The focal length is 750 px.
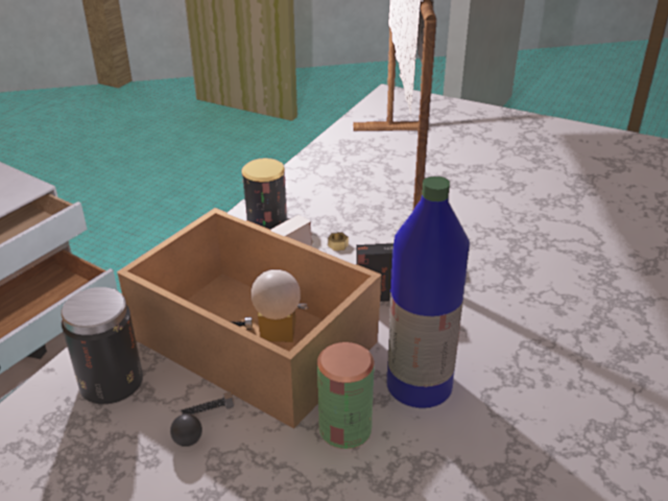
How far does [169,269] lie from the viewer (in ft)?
3.604

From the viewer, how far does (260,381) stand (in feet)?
3.091

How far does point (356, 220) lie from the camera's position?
134.5cm

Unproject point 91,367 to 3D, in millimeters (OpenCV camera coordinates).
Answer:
(-306, 148, 937)

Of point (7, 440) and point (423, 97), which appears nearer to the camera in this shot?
point (7, 440)

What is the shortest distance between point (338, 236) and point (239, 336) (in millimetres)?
405

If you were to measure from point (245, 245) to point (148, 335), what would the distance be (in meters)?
0.200

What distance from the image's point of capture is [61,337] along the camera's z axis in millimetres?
2360

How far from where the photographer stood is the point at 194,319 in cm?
96.3

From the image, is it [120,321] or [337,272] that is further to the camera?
[337,272]

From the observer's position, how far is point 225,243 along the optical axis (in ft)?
3.830

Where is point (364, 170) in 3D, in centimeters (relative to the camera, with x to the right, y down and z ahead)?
(6.1, -15.8, 149.4)

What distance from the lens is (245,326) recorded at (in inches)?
43.00

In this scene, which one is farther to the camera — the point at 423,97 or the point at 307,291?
the point at 307,291

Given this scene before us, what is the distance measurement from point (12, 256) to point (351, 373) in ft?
4.626

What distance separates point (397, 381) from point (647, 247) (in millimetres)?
559

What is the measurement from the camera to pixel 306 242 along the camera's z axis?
1.193 m

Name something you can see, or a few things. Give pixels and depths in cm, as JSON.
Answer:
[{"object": "jar", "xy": [101, 344], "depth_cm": 91.9}, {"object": "ball", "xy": [186, 430], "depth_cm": 90.3}, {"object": "nut", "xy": [337, 241], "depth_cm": 126.2}, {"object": "can", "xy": [346, 395], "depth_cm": 86.6}]
